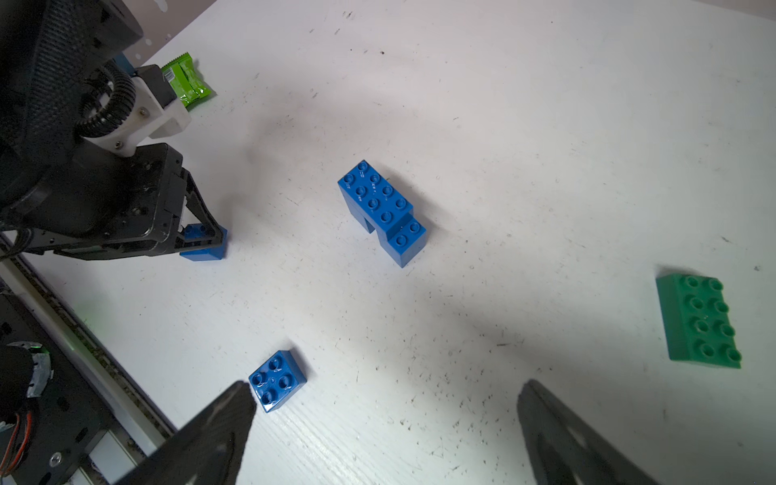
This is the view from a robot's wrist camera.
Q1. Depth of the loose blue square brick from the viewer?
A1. About 22.0 cm.

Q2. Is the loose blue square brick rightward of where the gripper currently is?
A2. No.

